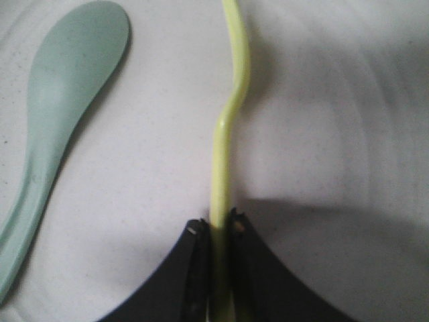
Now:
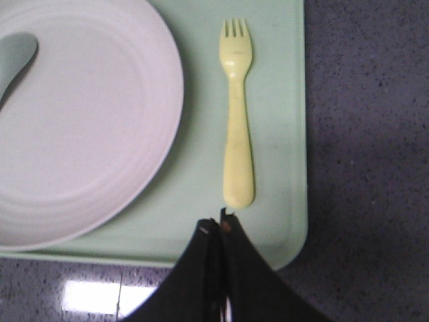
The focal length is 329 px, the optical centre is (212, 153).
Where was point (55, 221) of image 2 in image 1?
out of view
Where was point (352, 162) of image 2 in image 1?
out of view
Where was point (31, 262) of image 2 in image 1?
out of view
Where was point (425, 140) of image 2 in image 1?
out of view
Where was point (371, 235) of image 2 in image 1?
out of view
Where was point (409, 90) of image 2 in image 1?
out of view
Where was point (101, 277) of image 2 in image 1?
out of view
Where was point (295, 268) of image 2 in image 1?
out of view
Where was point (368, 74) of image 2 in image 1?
out of view
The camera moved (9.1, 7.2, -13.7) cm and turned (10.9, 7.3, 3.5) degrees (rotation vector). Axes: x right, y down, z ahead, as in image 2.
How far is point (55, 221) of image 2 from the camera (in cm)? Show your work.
Match in image 1: out of view, so can't triangulate
Estimated depth ≈ 23.7 cm
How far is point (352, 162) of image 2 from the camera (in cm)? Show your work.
Match in image 1: out of view, so can't triangulate
Estimated depth ≈ 24.2 cm
